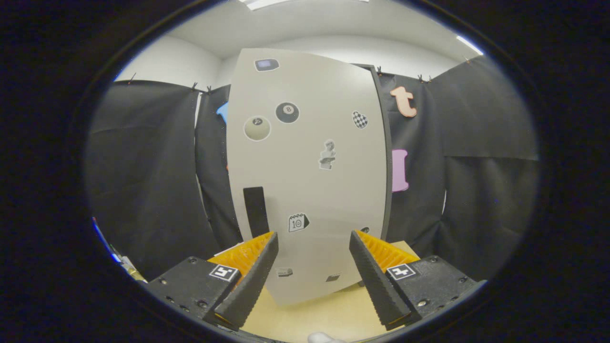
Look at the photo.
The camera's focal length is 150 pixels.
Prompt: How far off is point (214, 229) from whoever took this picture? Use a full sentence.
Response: Relative to the camera, point (214, 229) sits at a depth of 939 millimeters.

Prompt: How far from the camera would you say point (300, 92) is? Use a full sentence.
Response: The distance between the lens and point (300, 92) is 255 millimeters.

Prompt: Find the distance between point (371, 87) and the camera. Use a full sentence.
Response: The distance between the camera and point (371, 87) comes out to 328 millimeters.

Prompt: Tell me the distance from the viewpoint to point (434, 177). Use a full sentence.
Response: From where the picture was taken, point (434, 177) is about 837 millimeters away.

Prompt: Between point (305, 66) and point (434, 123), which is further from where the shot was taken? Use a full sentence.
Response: Of point (434, 123) and point (305, 66), the camera is farther from point (434, 123).

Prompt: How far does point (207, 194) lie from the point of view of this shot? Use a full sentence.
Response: Point (207, 194) appears at a camera distance of 913 millimeters.

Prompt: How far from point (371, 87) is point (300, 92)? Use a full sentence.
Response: Point (300, 92) and point (371, 87) sit about 219 millimeters from each other.

